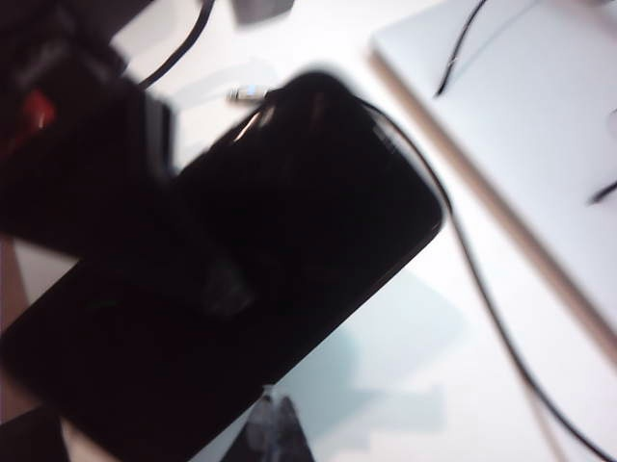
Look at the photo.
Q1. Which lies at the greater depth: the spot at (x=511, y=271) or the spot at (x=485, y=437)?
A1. spot at (x=511, y=271)

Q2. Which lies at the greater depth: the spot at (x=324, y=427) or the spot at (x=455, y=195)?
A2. spot at (x=455, y=195)

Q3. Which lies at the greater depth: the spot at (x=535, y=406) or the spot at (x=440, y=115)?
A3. spot at (x=440, y=115)

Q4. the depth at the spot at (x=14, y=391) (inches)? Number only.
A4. 8.6

